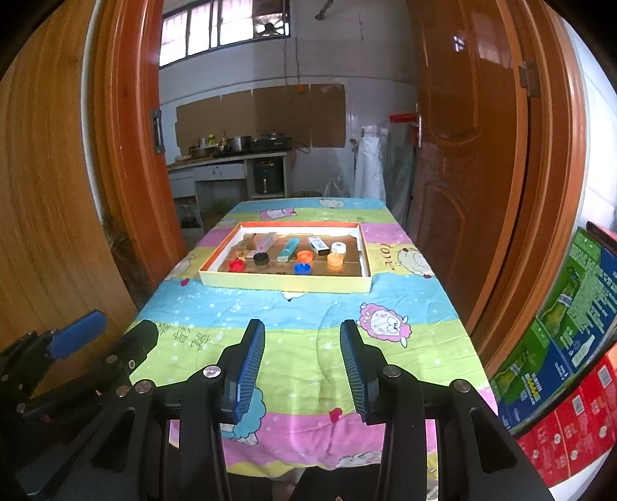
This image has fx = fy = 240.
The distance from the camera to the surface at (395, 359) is 0.265 m.
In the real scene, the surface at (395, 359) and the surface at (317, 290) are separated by 0.169 m, point to point.
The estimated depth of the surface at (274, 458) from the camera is 0.178 m.
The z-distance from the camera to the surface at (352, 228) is 0.557 m.
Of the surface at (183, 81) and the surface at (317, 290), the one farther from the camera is the surface at (183, 81).
